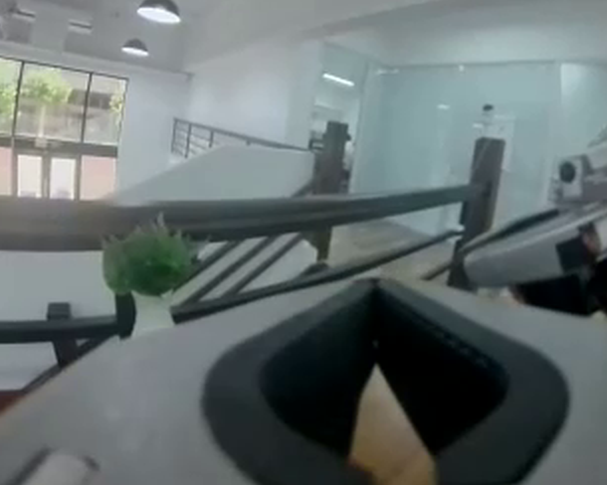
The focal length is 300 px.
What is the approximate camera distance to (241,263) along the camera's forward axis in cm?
234.6

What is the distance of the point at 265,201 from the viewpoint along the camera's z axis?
67.8 cm

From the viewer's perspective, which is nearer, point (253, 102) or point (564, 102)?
point (564, 102)

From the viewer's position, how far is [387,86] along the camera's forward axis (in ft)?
12.858

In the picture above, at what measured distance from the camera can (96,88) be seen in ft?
17.354

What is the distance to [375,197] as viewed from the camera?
884 millimetres

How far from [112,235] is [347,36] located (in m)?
3.826

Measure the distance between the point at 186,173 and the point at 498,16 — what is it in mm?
3739

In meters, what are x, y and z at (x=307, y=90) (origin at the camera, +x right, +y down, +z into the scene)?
(-0.002, -1.741, 3.198)

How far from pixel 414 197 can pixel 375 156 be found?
3.548 metres

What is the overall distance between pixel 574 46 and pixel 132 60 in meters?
7.348

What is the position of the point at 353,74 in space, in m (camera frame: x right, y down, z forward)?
(0.644, -2.307, 3.676)

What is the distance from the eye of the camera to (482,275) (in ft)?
0.571

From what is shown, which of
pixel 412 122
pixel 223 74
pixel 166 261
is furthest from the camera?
pixel 223 74

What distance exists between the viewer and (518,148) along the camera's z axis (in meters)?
2.736

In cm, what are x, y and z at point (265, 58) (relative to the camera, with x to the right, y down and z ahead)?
(-58.7, -232.6, 343.5)

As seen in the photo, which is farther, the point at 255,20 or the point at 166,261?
the point at 255,20

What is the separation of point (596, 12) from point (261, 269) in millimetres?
4194

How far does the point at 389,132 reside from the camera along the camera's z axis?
4051 mm

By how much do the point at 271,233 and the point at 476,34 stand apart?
3.793 meters

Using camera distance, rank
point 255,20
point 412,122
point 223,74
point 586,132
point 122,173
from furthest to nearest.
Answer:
1. point 122,173
2. point 223,74
3. point 412,122
4. point 255,20
5. point 586,132

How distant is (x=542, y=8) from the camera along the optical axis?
6.254 feet
